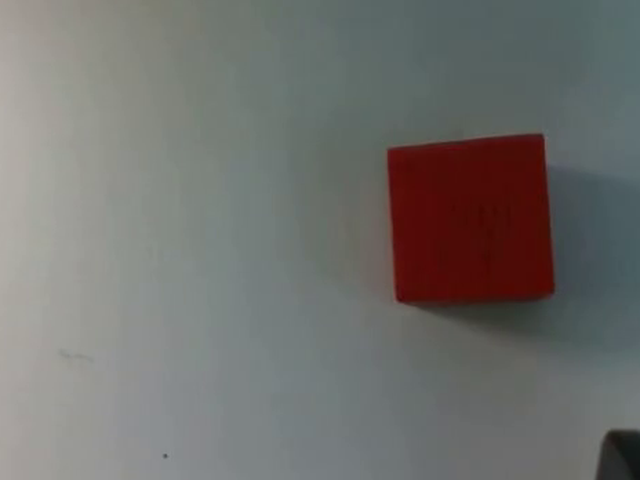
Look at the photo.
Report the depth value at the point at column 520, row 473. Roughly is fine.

Somewhere near 29 cm.

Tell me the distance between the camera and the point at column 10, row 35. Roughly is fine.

The camera is 36 cm from the point at column 10, row 35.

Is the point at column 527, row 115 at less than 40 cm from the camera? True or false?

true

